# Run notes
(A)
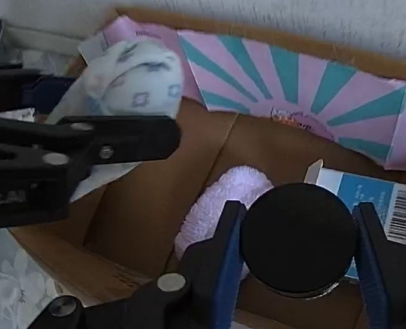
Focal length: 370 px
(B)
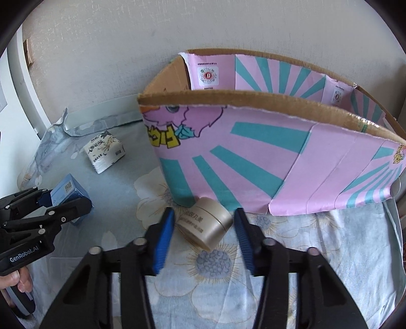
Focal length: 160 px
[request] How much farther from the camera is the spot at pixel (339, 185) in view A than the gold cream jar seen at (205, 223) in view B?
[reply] 0.126 meters
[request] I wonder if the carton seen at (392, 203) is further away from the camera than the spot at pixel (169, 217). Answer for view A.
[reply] no
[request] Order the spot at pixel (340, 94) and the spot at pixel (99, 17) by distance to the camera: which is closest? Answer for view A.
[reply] the spot at pixel (340, 94)
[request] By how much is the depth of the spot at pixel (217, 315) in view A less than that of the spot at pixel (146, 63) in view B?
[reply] 0.130 meters
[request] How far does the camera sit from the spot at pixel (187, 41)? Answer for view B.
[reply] 0.196 meters
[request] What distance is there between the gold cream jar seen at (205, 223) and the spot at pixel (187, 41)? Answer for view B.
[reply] 0.269 meters
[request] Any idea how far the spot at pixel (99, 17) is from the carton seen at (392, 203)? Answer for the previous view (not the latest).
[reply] 0.266 meters
